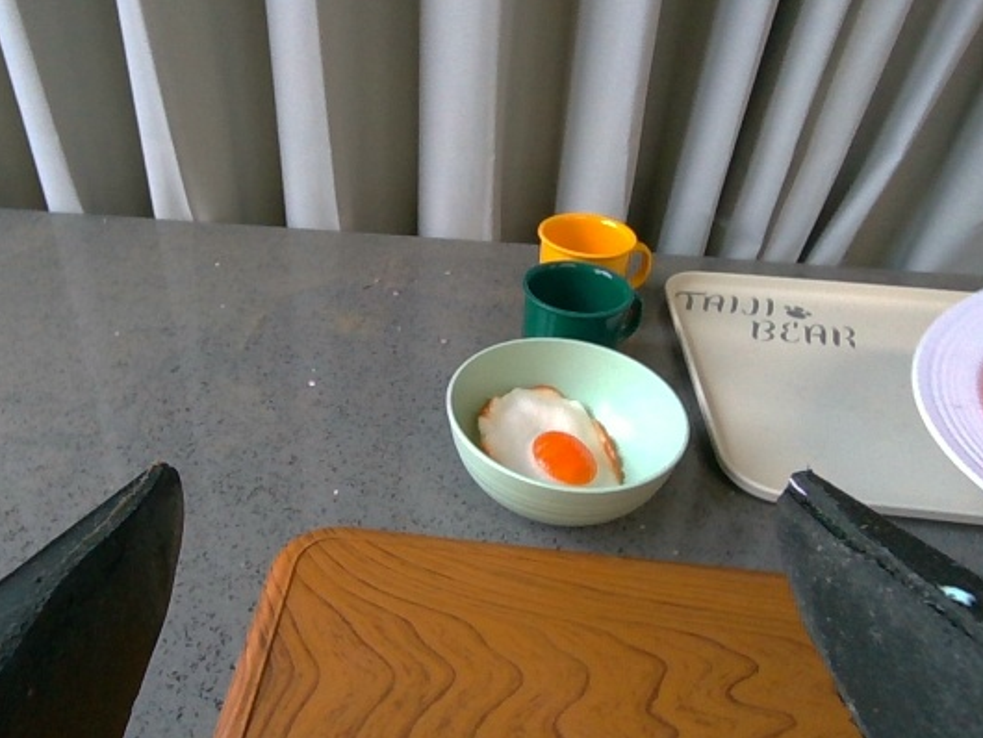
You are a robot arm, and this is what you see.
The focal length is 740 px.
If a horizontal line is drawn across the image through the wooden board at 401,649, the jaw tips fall above it.
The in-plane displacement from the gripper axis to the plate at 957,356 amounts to 11.2 in right and 5.3 in down.
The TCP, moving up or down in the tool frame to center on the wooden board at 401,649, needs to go 8.4 in down.
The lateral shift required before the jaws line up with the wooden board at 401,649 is 0.4 in left.
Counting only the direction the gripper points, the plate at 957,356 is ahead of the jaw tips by 10.0 in.
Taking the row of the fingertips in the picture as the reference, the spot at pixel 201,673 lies below it.
